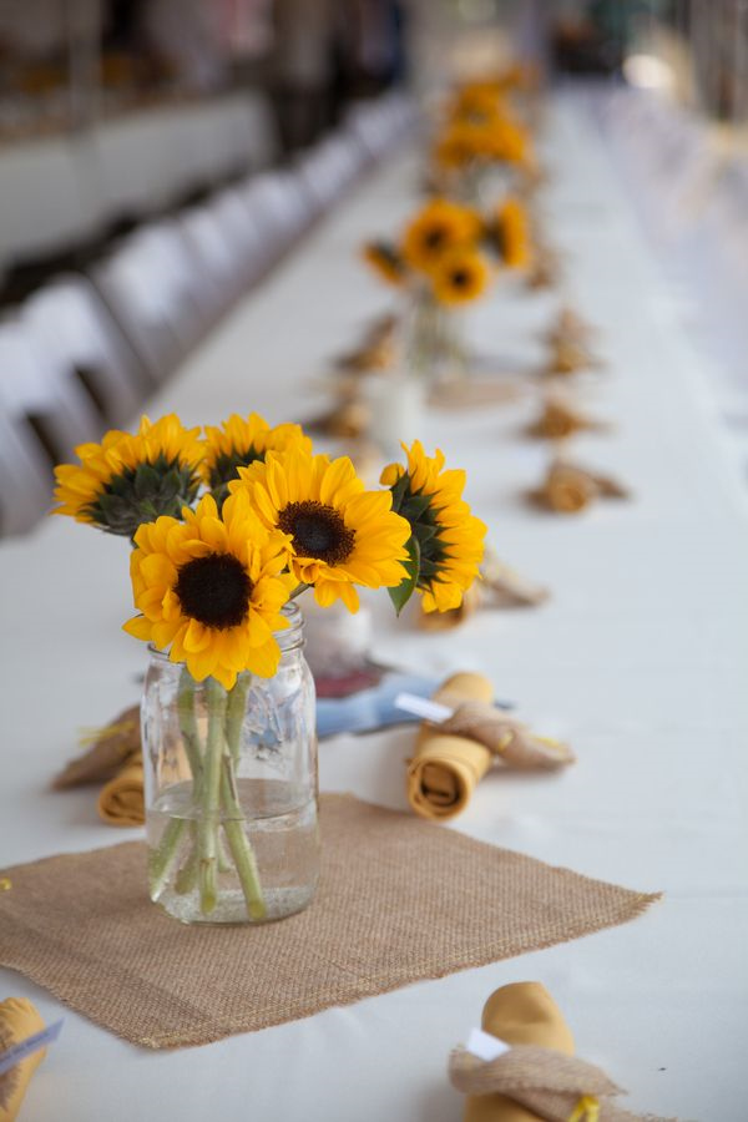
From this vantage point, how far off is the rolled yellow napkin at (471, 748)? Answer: roughly 1.51 m
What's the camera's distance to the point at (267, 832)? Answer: roughly 1.32 m
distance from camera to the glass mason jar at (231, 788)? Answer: roughly 1.29 m
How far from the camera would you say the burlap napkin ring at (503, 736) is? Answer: roughly 1.51 m
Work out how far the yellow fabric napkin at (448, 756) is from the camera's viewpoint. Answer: roughly 1.48 m
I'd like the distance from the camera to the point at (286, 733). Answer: roughly 1.31 m
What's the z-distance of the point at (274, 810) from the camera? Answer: roughly 1.32 m
